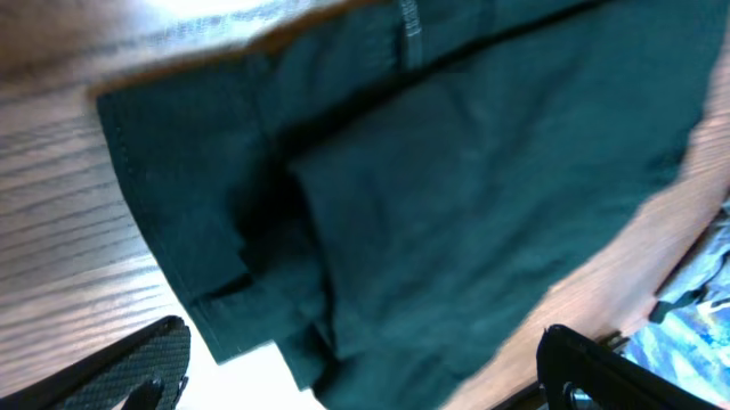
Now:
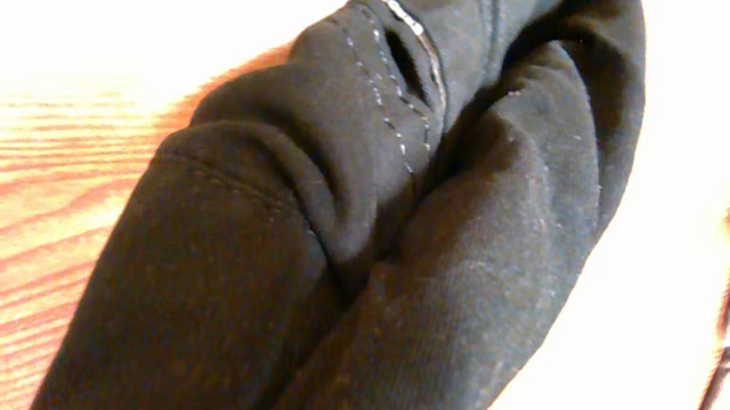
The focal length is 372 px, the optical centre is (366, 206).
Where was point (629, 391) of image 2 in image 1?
[649, 248]
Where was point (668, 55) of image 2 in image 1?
out of view
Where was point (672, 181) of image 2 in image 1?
out of view
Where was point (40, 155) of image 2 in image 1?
out of view
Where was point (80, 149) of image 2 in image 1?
out of view
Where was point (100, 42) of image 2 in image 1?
out of view
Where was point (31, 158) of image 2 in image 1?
out of view
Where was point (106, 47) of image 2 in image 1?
out of view
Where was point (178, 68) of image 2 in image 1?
out of view
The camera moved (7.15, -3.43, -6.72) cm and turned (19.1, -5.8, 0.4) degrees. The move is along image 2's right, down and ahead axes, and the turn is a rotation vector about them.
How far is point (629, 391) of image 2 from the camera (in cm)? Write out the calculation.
Same point in image 1: (649, 248)
Lens distortion: small
With the camera's turn undone = (649, 248) rotated by (-19.1, 5.8, -0.4) degrees = (750, 392)
Disparity in x = 750 − 629 = 121 px
Pixels from centre = 750 − 366 = 384 px
Depth = (focal length × move right − pixels from centre × move ahead) / disparity = (372 × 7.15 − 384 × (-6.72)) / 121 = (2659.8 − (-2580.48)) / 121 = 5240.28 / 121 = 43.3 cm
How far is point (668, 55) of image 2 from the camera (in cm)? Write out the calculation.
Same point in image 1: out of view, so can't triangulate
Depth ≈ 32.4 cm
